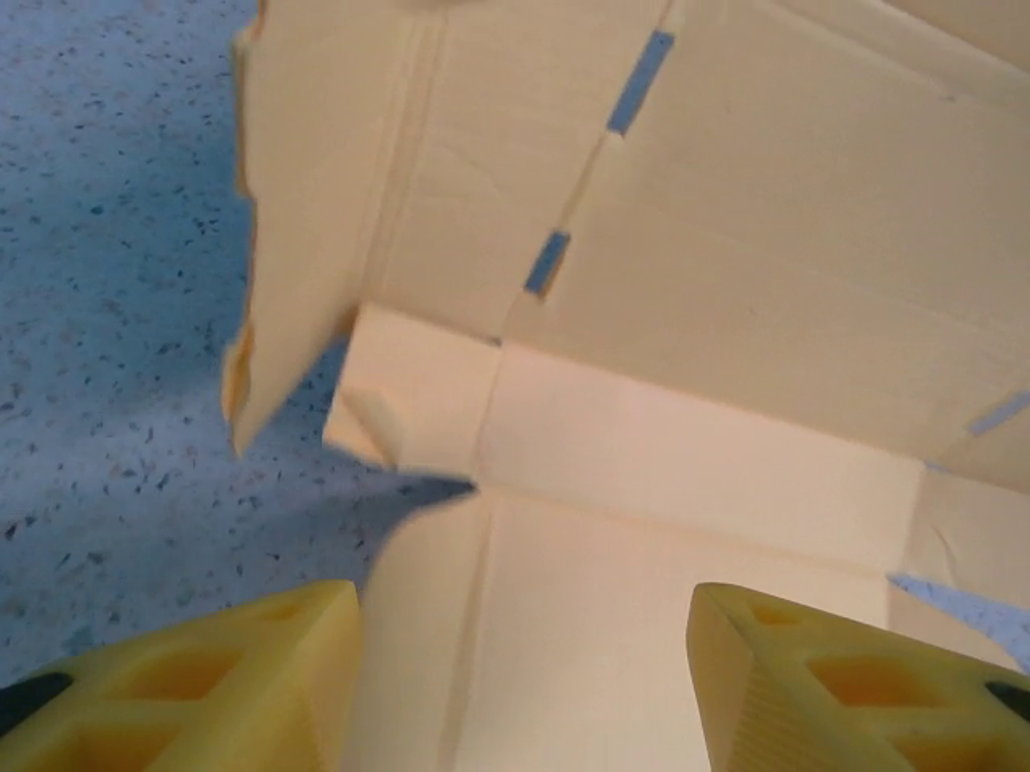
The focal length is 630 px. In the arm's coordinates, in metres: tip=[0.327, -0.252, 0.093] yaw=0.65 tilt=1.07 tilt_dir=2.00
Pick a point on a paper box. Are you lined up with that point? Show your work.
Paper box: pixel (670, 266)
Where the gripper would land, going straight down: (417, 671)
Error right in the image ≈ 0.034 m
Error up in the image ≈ 0.080 m
Image right, in the arm's axes = (cos(yaw), sin(yaw)) = (cos(0.65), sin(0.65)) = (0.796, 0.605)
Image up, in the arm's axes = (-sin(yaw), cos(yaw)) = (-0.605, 0.796)
Move = error right · image right + error up · image up = 0.034 · (0.796, 0.605) + 0.080 · (-0.605, 0.796) = (-0.021, 0.084) m
New position = tip + move = (0.327, -0.252) + (-0.021, 0.084) = (0.306, -0.168) m
Length of the move = √((-0.021)² + 0.084²) = 0.087 m
Lined up (within 0.02 m)? 0.087 ≥ 0.02, so no
